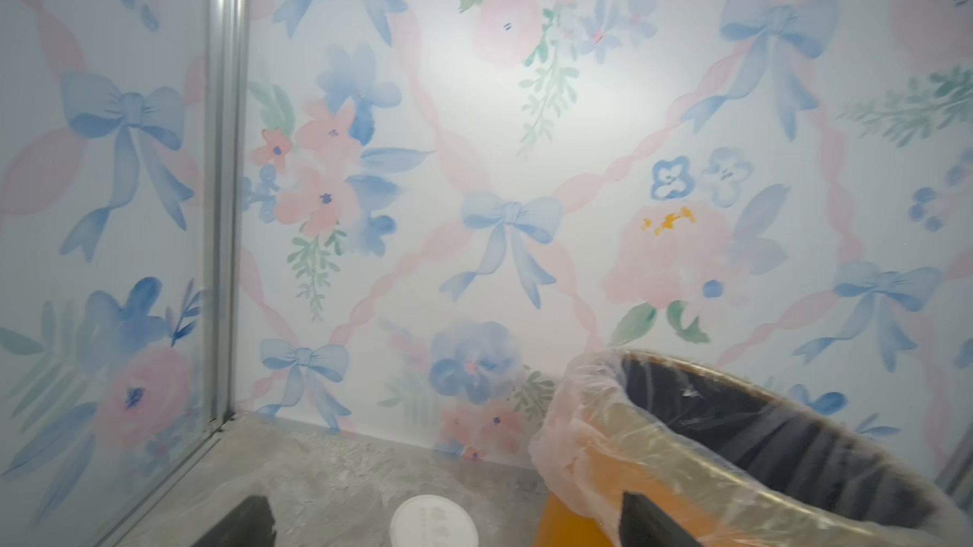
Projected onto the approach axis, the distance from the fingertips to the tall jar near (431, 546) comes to 8.4 centimeters.
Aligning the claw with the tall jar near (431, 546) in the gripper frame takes 1.1 centimeters to the left and 15.5 centimeters down.
